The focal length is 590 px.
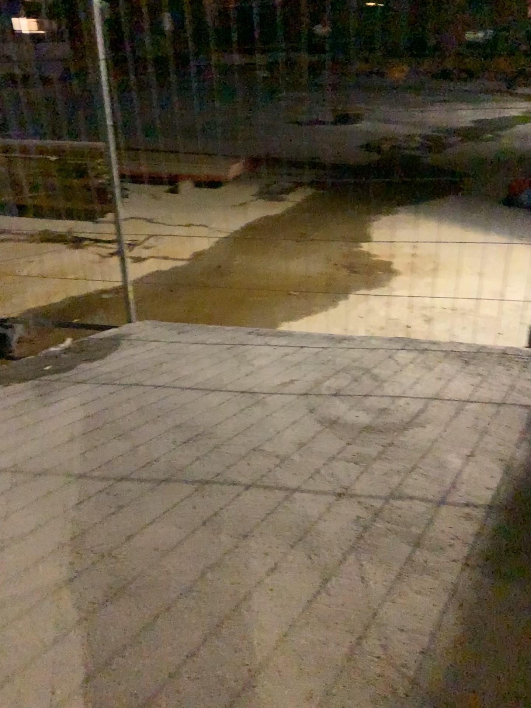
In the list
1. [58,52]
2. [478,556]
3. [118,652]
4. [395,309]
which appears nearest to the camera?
[118,652]

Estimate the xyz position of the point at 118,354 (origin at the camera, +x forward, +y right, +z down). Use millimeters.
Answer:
(3086, -763, 41)

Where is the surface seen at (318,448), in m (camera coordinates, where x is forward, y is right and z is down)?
(2.23, 0.20, 0.39)

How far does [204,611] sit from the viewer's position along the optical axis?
1.62 metres

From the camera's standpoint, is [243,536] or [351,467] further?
[351,467]

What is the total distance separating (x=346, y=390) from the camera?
8.51ft

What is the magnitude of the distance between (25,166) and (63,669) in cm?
262

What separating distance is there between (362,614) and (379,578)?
0.43 ft

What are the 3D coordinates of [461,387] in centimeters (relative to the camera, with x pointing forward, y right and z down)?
(253, 85, 18)

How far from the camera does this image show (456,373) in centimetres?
263

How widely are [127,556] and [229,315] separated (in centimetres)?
232

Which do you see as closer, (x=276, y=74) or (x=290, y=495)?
(x=290, y=495)

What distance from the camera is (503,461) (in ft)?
6.79

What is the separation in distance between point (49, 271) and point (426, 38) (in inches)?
90.9

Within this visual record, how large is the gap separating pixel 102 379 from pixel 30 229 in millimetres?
1101

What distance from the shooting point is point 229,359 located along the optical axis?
294cm

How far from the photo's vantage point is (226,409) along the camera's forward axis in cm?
253

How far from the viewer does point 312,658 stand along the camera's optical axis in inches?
57.9

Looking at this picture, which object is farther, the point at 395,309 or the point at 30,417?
the point at 395,309

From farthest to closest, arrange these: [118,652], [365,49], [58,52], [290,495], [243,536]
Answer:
[58,52]
[365,49]
[290,495]
[243,536]
[118,652]

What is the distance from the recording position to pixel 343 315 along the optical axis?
12.6 feet

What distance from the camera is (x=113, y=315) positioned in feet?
12.6

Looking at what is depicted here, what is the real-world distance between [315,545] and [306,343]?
1.38 meters
